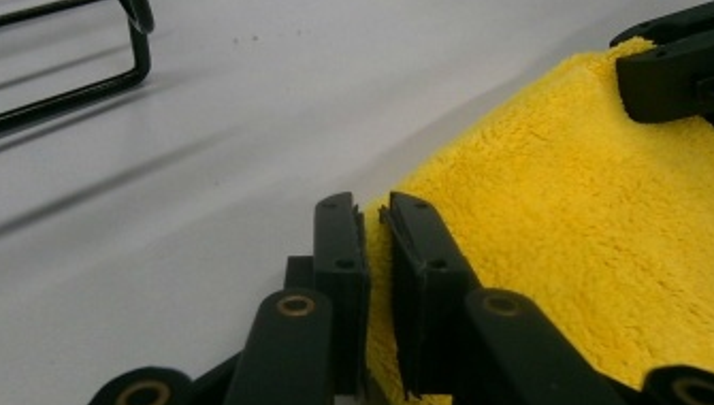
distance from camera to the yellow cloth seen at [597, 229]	4 inches.
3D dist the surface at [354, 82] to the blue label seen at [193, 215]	Not in view.
